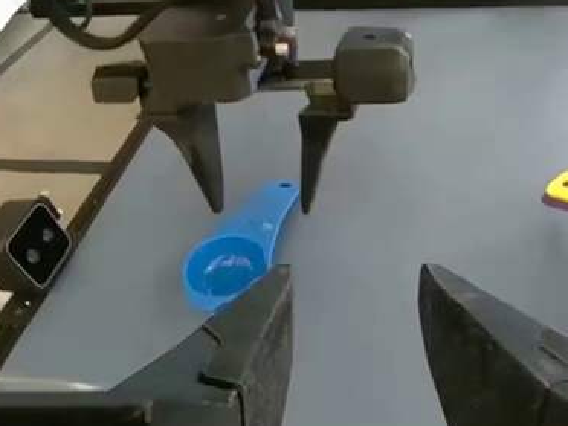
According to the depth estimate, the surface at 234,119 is 0.478 m from the camera.
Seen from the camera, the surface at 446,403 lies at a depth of 0.091 m.
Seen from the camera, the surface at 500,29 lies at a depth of 0.549 m.
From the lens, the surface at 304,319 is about 0.303 m away.
